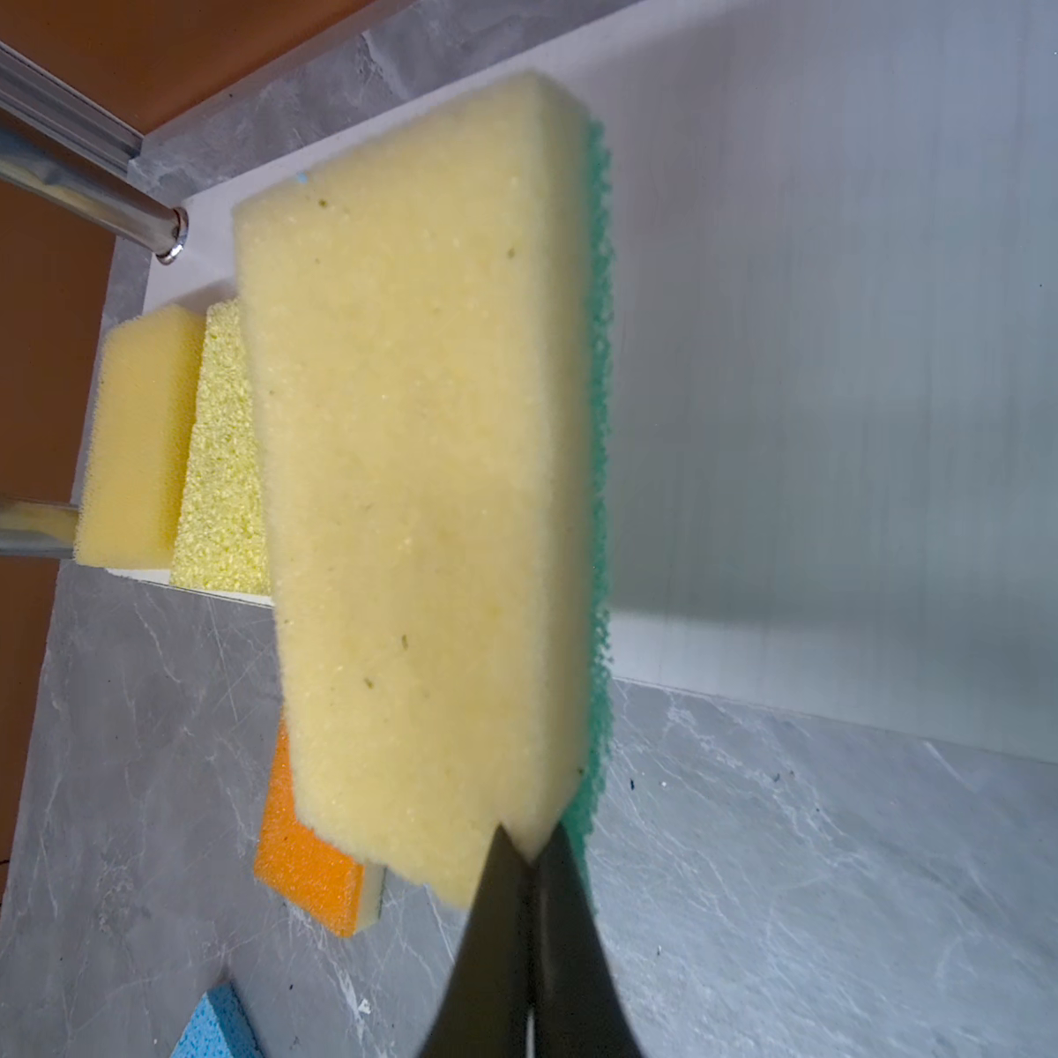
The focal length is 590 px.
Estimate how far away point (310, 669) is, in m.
0.112
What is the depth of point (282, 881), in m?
0.284
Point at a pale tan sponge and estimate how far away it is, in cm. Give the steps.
Location: (418, 255)
Edge pixels: (410, 124), (434, 888)
Apparent size = √((434 - 410)² + (888 - 124)²) = 764 px
True size ≈ 10.9 cm
Depth = focal length × true size / apparent size = 590 × 10.9 / 764 = 8.4 cm
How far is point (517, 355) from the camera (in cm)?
7.7
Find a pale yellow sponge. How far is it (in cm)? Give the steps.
Location: (153, 350)
Edge pixels: (121, 568), (158, 310)
Apparent size = √((158 - 121)² + (568 - 310)²) = 261 px
True size ≈ 11.3 cm
Depth = focal length × true size / apparent size = 590 × 11.3 / 261 = 25.5 cm
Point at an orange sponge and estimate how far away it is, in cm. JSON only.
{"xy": [306, 868], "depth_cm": 27.7}
